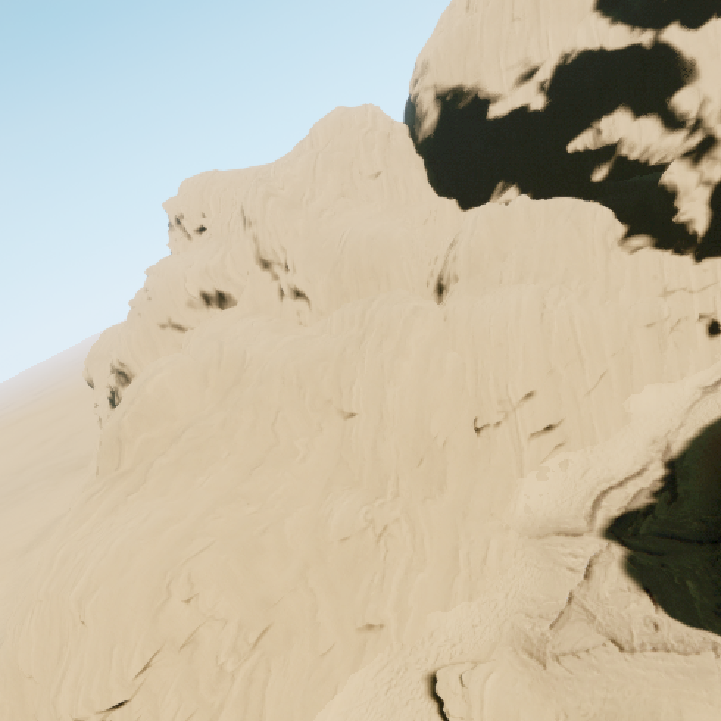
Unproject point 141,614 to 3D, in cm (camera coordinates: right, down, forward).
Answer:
(-909, 1059, 1905)

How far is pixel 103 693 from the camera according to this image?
18279mm

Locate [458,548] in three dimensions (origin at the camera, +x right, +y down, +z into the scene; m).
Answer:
(5.41, 10.40, 25.02)

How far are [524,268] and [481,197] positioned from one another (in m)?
17.2

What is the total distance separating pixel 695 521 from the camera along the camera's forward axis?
72.8 feet

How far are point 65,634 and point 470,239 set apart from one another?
115 ft

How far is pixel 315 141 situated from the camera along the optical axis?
53.2 metres

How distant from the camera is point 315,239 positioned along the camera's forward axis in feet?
137

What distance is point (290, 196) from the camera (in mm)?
46129

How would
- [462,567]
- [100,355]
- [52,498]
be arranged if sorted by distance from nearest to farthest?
[462,567], [52,498], [100,355]

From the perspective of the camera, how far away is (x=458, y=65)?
4563cm

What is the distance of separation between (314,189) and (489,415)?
1136 inches

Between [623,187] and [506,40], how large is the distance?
16.4 m

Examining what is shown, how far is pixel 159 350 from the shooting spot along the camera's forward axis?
1805 inches

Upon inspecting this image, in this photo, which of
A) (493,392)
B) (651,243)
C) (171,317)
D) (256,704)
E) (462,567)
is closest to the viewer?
(256,704)

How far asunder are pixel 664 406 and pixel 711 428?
3.51 meters

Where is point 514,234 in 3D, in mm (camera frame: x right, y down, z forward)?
(12754, -10264, 39602)

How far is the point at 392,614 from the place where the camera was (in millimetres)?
23211

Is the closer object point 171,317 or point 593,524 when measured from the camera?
point 593,524

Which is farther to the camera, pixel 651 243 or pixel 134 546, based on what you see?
pixel 651 243

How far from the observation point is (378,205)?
48410mm

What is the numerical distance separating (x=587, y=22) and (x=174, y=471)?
44666 mm
